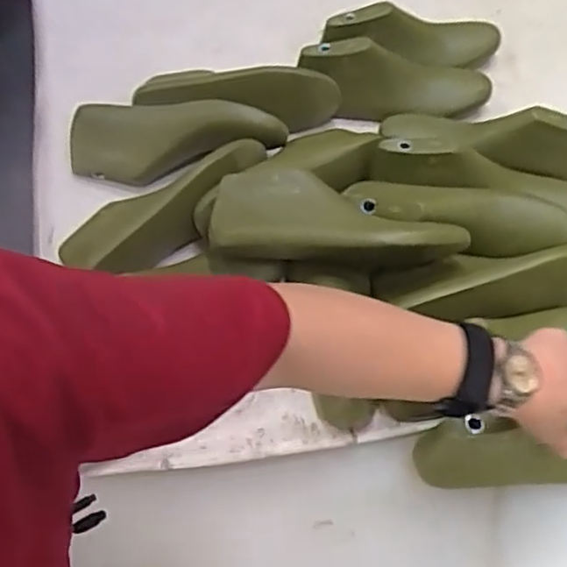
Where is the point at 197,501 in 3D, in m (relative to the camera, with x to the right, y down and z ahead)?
(-0.074, 0.190, 0.582)

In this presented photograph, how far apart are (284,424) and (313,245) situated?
0.170 meters

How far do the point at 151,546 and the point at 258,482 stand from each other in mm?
104

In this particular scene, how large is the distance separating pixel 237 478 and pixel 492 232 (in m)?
0.356

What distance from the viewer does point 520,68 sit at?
36.19 inches

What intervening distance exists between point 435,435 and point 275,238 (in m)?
0.231

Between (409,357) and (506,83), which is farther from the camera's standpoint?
(506,83)

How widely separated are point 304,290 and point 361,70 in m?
0.460

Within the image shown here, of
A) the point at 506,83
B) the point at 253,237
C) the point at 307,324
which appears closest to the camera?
the point at 307,324

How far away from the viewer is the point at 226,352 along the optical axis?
35.1cm

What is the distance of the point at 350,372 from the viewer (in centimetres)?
43.1

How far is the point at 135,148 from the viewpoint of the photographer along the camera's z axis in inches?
30.59

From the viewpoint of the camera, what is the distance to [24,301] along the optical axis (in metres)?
0.244

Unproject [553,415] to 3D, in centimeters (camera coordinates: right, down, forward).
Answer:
(19.4, 9.5, 47.5)

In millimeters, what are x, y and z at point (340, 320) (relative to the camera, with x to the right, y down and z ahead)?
(36, 23, 417)

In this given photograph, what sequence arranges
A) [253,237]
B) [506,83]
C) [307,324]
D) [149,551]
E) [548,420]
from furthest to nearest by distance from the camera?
[506,83] → [253,237] → [149,551] → [548,420] → [307,324]

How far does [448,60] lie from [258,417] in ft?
1.862

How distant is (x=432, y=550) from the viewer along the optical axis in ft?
1.849

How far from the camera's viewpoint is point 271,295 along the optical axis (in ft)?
1.277

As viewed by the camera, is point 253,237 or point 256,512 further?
point 253,237

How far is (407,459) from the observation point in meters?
0.616

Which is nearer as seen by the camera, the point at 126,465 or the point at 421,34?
the point at 126,465

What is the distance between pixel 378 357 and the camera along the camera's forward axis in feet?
1.394
